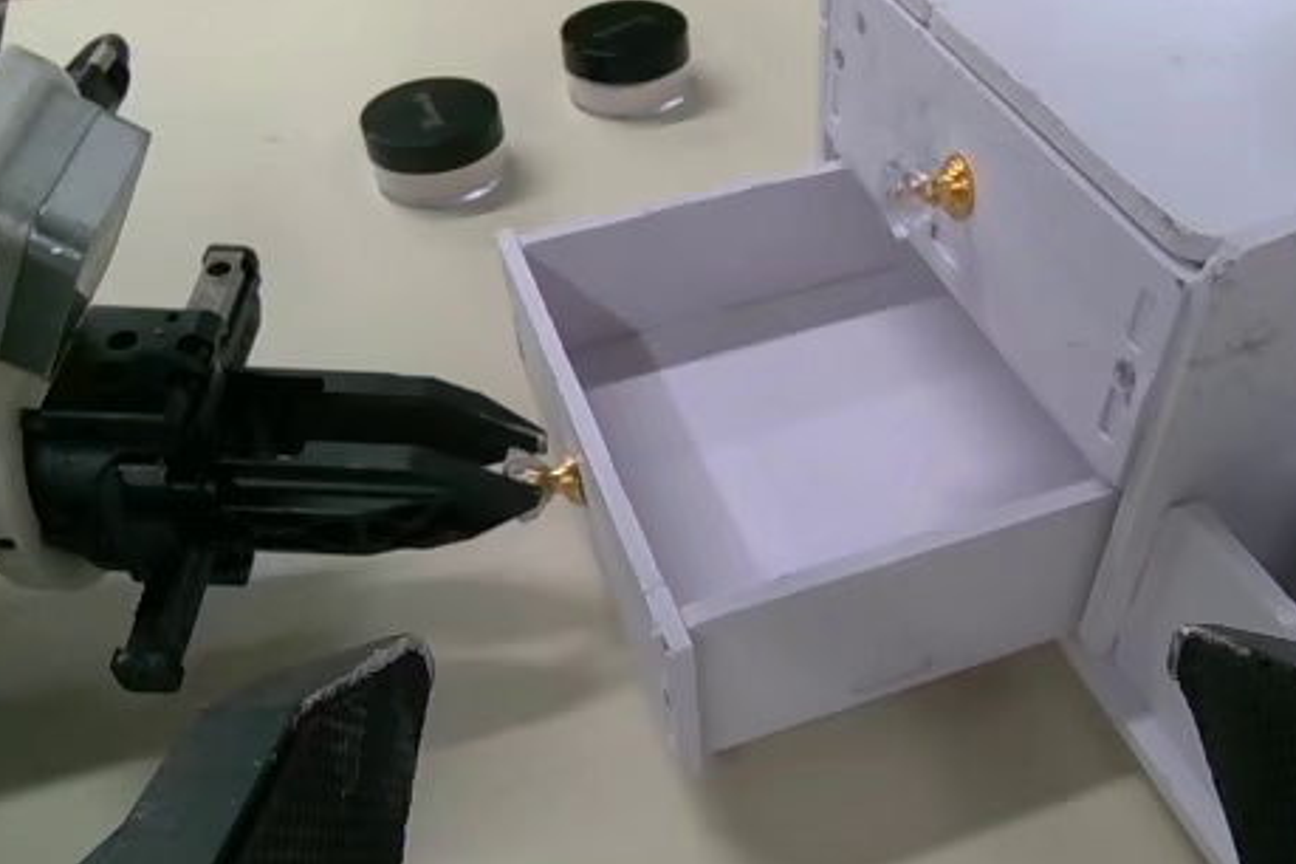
> Would pulling the round compact toward the gold knob mean dragging it to the left in the image?
no
> If the image were rotated 180 degrees in its own plane, which side of the round compact would the gold knob be on, left or right?
left
> If the gold knob and the round compact swapped places, would the gold knob end up farther from the camera than it is now?
yes
